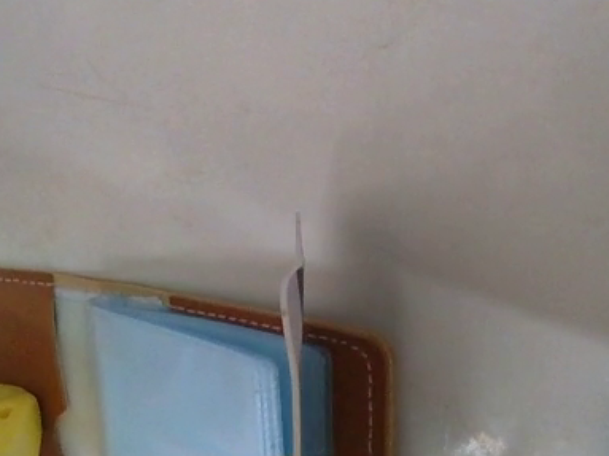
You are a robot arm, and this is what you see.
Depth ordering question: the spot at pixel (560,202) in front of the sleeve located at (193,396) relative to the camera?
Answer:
yes
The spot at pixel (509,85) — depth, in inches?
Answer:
4.4 inches
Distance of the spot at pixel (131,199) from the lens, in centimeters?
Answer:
15.3 centimeters
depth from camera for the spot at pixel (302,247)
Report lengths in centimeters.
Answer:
13.5 centimeters
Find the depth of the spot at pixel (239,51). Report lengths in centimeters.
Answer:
13.3 centimeters
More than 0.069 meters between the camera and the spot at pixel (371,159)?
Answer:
yes
